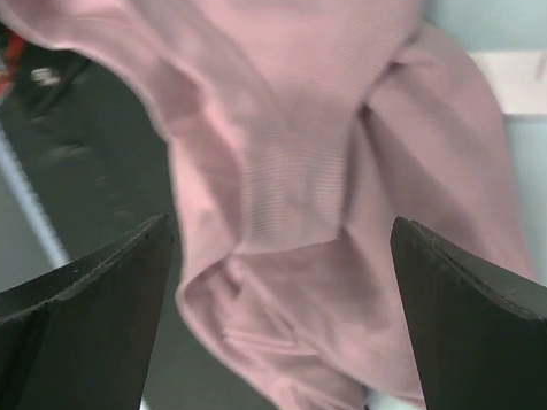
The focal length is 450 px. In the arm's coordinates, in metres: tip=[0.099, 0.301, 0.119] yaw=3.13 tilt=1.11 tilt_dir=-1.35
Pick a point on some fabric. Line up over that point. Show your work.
Fabric: pixel (318, 115)
Going straight down, the gripper lands at: (336, 234)
Error right in the picture: about -0.002 m
Error up in the picture: about 0.051 m
Picture right, in the arm's axes = (cos(yaw), sin(yaw)) = (cos(3.13), sin(3.13)) = (-1.000, 0.012)
Picture up, in the arm's axes = (-sin(yaw), cos(yaw)) = (-0.012, -1.000)
Move = error right * picture right + error up * picture up = -0.002 * (-1.000, 0.012) + 0.051 * (-0.012, -1.000) = (0.001, -0.051) m
Target = tip + move = (0.099, 0.301) + (0.001, -0.051) = (0.100, 0.250) m
Distance to move = sqrt(0.001^2 + (-0.051)^2) = 0.051 m
Lined up already (within 0.02 m)? 0.051 >= 0.02, so no
